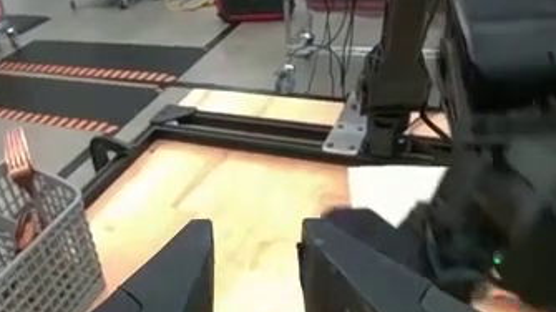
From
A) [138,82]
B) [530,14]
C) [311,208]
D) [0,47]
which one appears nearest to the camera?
[530,14]

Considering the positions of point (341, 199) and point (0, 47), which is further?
point (0, 47)

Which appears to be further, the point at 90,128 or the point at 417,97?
the point at 90,128

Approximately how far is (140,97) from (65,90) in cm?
52.9

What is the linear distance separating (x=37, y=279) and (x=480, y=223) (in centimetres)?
40.5

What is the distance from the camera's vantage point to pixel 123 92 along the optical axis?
3.04 metres

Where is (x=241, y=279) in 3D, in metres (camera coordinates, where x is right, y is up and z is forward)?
(-0.043, -0.140, 0.609)

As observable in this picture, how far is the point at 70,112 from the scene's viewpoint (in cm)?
284.9

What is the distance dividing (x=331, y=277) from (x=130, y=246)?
61.6 centimetres

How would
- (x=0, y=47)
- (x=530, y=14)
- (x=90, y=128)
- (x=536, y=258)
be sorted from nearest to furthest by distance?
(x=536, y=258) < (x=530, y=14) < (x=90, y=128) < (x=0, y=47)

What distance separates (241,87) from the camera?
2.98 m

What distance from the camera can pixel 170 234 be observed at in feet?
2.23

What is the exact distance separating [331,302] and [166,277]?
0.03 m

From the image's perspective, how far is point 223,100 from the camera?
3.170 ft

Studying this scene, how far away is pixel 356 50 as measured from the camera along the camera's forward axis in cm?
290.1

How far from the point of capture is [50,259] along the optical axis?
0.52m

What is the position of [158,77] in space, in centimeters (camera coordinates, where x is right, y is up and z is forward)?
(-72.2, 47.3, 316.7)

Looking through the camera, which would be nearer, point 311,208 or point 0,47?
point 311,208

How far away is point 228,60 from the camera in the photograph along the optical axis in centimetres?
330.5

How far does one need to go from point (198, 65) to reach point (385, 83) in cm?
269.7

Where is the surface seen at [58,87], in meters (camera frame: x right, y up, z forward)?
(-1.339, 0.422, 3.137)

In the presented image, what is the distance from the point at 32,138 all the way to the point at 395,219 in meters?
2.45

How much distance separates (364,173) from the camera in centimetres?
71.2
